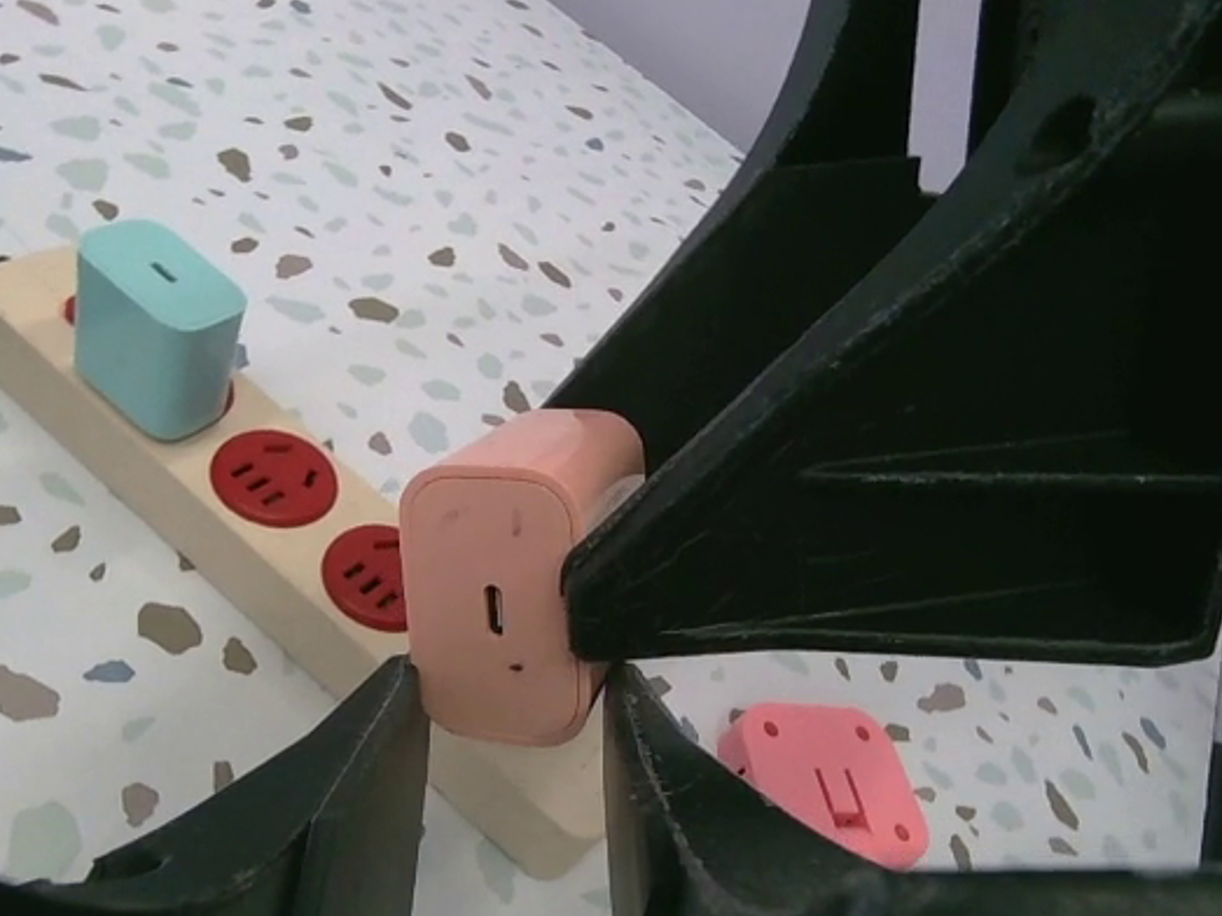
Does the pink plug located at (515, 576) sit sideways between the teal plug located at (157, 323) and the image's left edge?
No.
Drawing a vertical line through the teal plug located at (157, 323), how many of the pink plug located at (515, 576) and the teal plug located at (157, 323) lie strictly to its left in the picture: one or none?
None.
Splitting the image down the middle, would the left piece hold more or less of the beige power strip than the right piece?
More.
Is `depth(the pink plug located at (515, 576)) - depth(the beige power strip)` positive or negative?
Negative.
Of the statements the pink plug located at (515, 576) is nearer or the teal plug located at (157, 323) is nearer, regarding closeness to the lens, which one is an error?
The teal plug is nearer.
